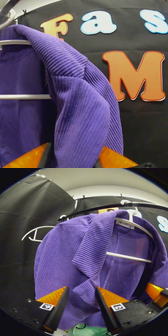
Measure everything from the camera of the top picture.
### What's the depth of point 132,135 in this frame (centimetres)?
Seen from the camera, point 132,135 lies at a depth of 60.7 cm.

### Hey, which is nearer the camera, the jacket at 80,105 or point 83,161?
Depth-wise, of the jacket at 80,105 and point 83,161, the nearer is point 83,161.

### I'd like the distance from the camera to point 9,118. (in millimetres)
The estimated depth of point 9,118 from the camera is 162 mm.

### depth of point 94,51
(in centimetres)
In this image, the depth of point 94,51 is roughly 69.0 cm.

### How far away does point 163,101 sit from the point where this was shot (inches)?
The camera sees point 163,101 at a depth of 21.8 in.

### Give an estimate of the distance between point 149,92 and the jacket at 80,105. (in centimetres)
Going straight from point 149,92 to the jacket at 80,105 covers 59.8 cm.

